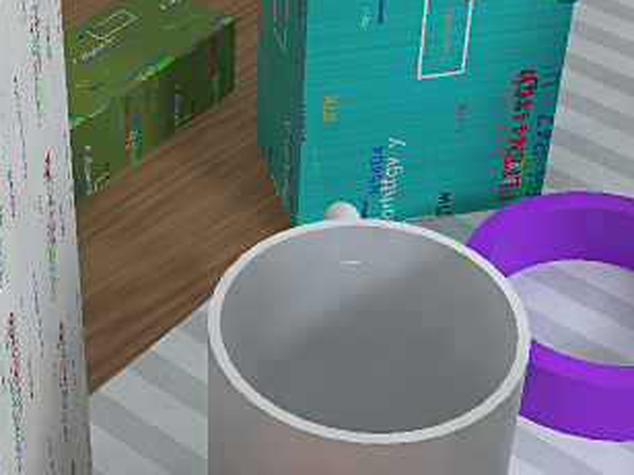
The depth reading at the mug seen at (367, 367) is 46.3 cm.
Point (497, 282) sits 41.2 cm from the camera.
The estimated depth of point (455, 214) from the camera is 57.2 cm.
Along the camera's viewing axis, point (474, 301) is 42.5 cm out.
